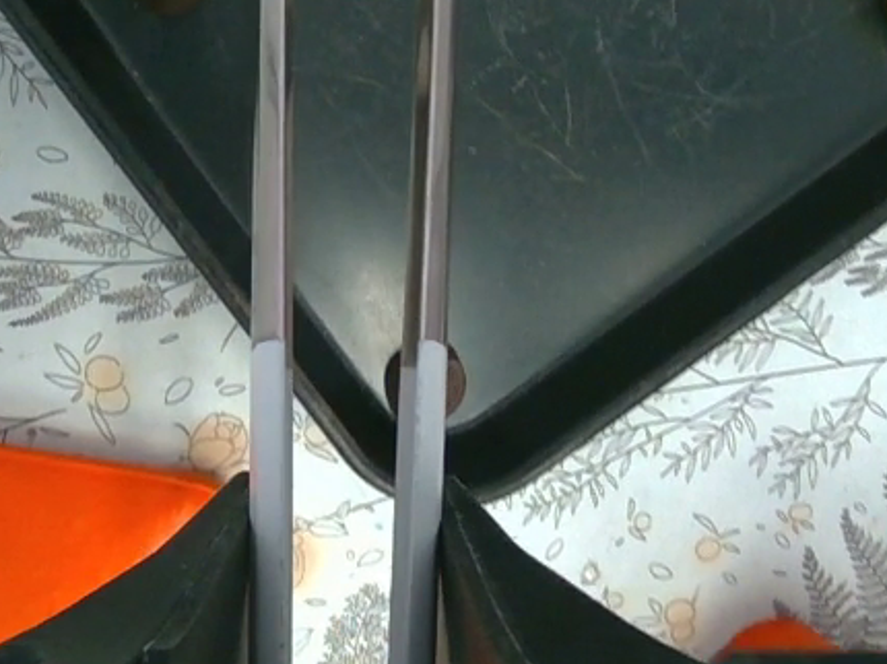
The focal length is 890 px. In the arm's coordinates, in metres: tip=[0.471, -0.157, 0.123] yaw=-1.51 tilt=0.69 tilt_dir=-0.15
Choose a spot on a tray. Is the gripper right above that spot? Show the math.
Tray: pixel (706, 112)
Spot straight below the gripper: (297, 382)
Offset right in the picture ≈ 0.123 m
Offset up in the picture ≈ 0.074 m
Picture right, in the arm's axes = (cos(yaw), sin(yaw)) = (cos(-1.51), sin(-1.51)) = (0.061, -0.998)
Picture up, in the arm's axes = (-sin(yaw), cos(yaw)) = (0.998, 0.061)
Move = offset right × picture right + offset up × picture up = 0.123 × (0.061, -0.998) + 0.074 × (0.998, 0.061) = (0.081, -0.118) m
New position = tip + move = (0.471, -0.157) + (0.081, -0.118) = (0.552, -0.275) m
Length of the move = √(0.081² + (-0.118)²) = 0.143 m
Lined up (within 0.02 m)? 0.143 ≥ 0.02, so no
